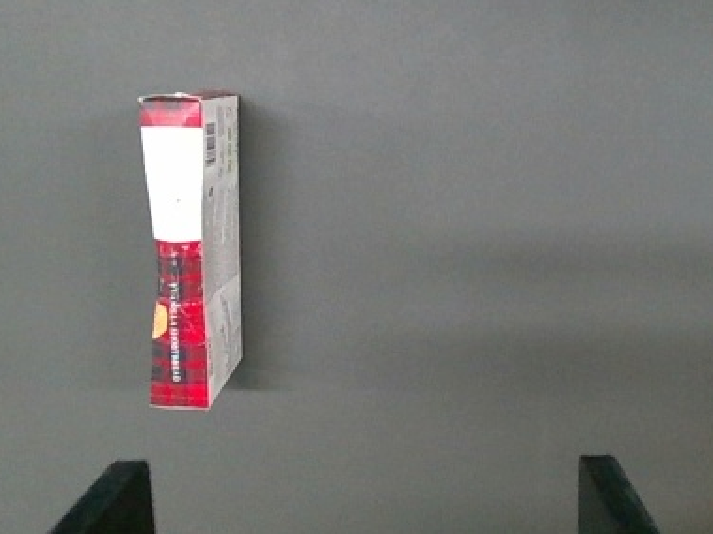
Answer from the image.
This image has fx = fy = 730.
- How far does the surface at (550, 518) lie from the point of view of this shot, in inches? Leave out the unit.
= 23.3
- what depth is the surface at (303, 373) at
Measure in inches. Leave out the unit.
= 22.4
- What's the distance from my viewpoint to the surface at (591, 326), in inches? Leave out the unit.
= 21.4
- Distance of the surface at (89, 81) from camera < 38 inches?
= yes
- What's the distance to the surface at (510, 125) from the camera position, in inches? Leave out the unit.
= 20.1
